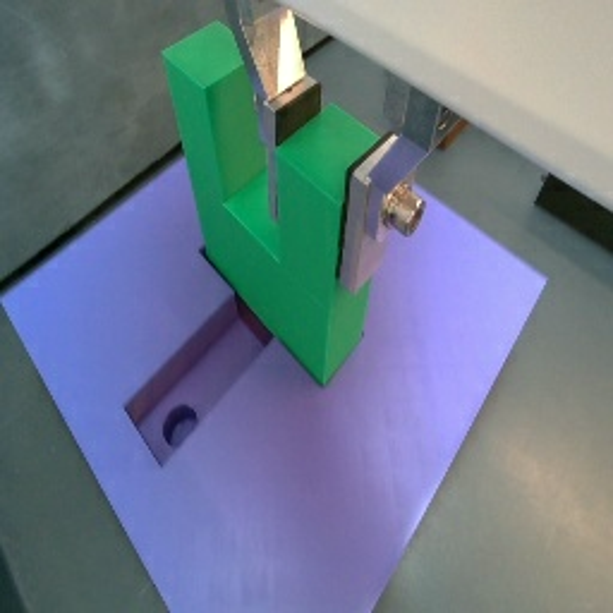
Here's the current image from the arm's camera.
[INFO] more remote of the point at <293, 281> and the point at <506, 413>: The point at <506, 413>.
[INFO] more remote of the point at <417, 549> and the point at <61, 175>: The point at <61, 175>.
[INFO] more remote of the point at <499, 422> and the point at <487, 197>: The point at <487, 197>.
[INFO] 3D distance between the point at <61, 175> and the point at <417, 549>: 0.335 metres.
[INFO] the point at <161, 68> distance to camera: 0.345 metres.
